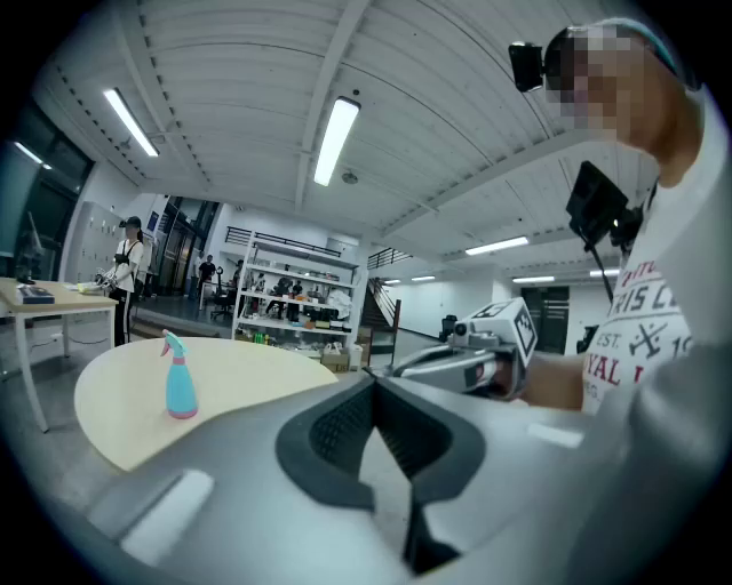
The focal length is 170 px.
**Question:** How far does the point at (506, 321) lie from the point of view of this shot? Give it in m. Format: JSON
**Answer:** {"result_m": 0.18}

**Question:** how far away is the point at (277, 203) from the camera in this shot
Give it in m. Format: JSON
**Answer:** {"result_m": 2.99}

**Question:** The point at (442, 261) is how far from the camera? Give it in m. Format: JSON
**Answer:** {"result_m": 4.69}

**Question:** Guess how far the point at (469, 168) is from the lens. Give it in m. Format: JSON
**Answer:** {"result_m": 1.69}

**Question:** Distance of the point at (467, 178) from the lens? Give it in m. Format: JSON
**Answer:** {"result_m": 1.87}

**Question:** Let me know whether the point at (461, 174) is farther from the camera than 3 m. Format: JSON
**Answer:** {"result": false}

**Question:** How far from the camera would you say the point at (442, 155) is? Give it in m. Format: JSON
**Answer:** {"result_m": 1.62}

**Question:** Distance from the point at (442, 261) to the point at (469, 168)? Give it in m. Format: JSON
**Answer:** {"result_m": 3.18}

